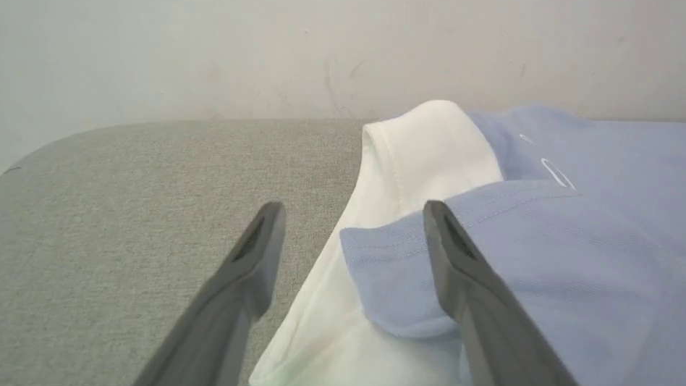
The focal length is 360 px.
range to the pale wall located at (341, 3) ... 40 cm
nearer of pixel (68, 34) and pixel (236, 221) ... pixel (236, 221)
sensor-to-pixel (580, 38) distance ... 43 cm
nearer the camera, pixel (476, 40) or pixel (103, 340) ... pixel (103, 340)
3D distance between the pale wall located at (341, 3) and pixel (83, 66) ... 33 cm
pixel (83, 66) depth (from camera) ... 44 cm
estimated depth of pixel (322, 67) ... 45 cm
